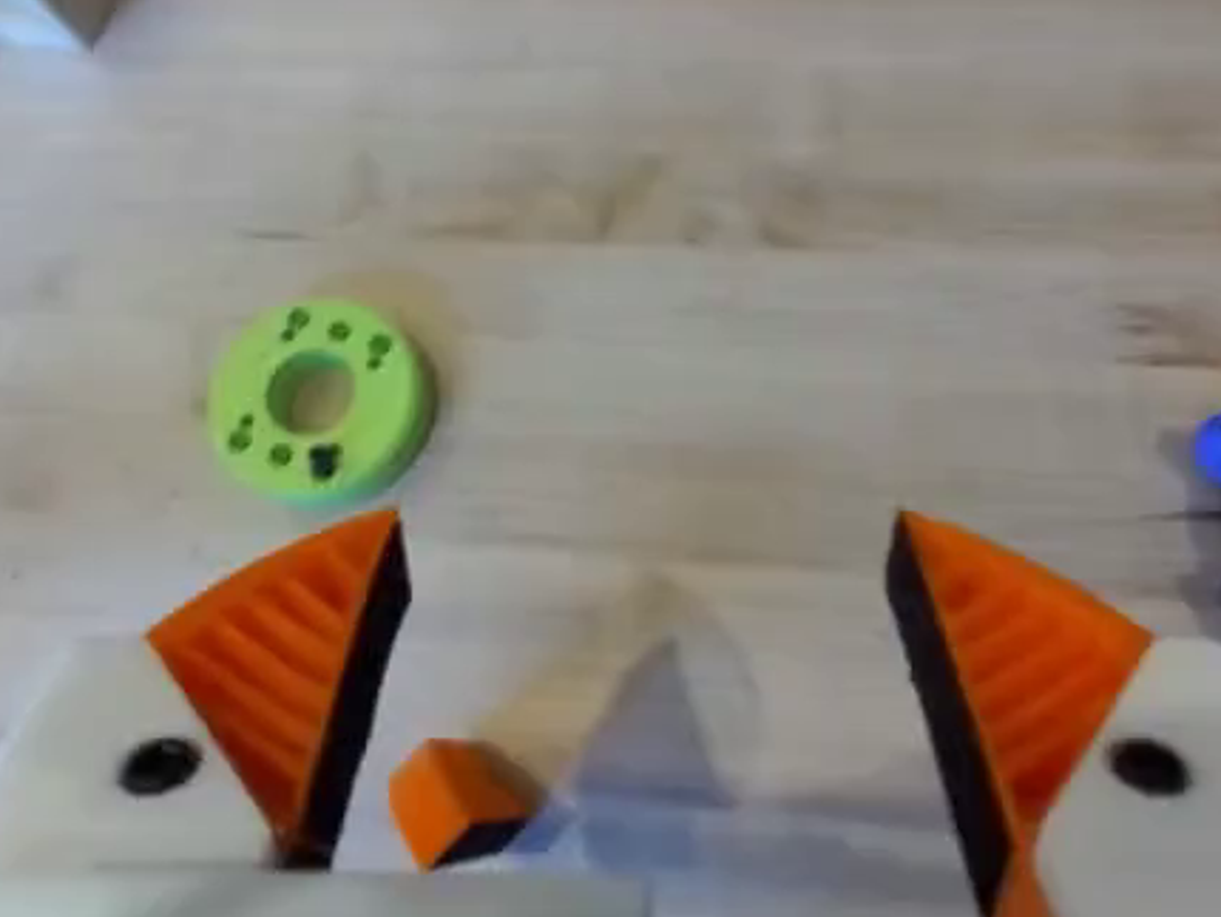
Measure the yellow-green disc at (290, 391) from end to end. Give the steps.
Physical size ≈ 9.3 cm
Edges: (216, 367), (423, 436)
Size in the image = √((423 - 216)² + (436 - 367)²) = 218 px
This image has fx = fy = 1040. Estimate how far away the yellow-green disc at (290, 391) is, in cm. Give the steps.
Distance from the camera = focal length × physical size / size in the image = 1040 × 9.3 / 218 = 44.4 cm
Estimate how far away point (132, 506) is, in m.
0.435
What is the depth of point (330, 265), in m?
0.457
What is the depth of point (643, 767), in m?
0.379
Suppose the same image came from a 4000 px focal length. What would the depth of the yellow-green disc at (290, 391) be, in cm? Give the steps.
Distance from the camera = focal length × physical size / size in the image = 4000 × 9.3 / 218 = 170.6 cm
